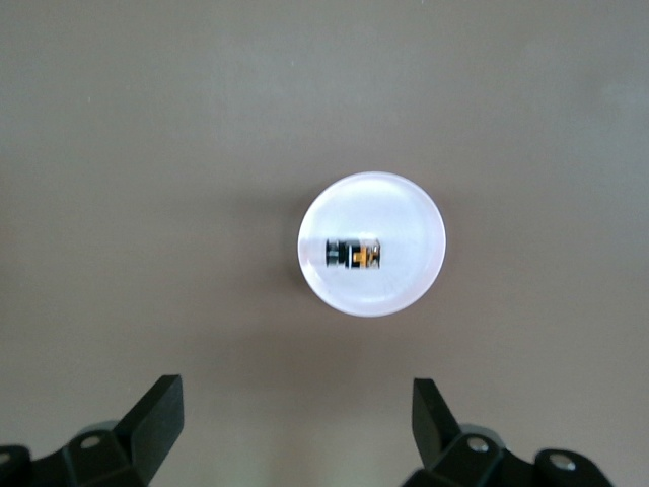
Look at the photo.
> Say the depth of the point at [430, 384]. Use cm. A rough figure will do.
14 centimetres
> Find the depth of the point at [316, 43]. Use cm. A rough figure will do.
45 centimetres
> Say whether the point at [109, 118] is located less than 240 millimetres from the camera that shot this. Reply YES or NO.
NO
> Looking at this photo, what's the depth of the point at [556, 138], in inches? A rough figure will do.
19 inches
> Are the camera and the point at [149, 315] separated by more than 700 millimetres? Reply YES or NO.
NO
